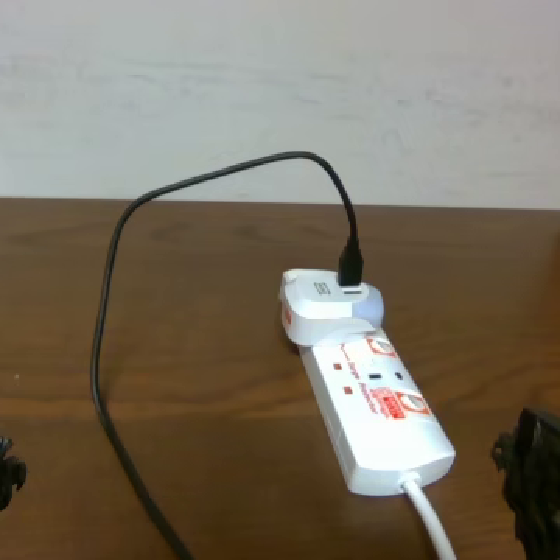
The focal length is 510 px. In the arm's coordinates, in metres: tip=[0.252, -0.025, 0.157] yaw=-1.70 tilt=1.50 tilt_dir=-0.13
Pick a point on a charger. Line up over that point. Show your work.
Charger: at (315, 308)
Going straight down, the gripper lands: below the image
Offset right in the image ~ 0.053 m
Offset up in the image ~ 0.228 m
Image right, in the arm's axes = (cos(yaw), sin(yaw)) = (cos(-1.70), sin(-1.70)) = (-0.129, -0.992)
Image up, in the arm's axes = (-sin(yaw), cos(yaw)) = (0.992, -0.129)
Move = offset right * image right + offset up * image up = 0.053 * (-0.129, -0.992) + 0.228 * (0.992, -0.129) = (0.219, -0.082) m
Target = tip + move = (0.252, -0.025) + (0.219, -0.082) = (0.471, -0.107) m
Distance to move = sqrt(0.219**2 + (-0.082)**2) = 0.234 m
Lined up to begin with (within 0.02 m)? 0.234 >= 0.02, so no
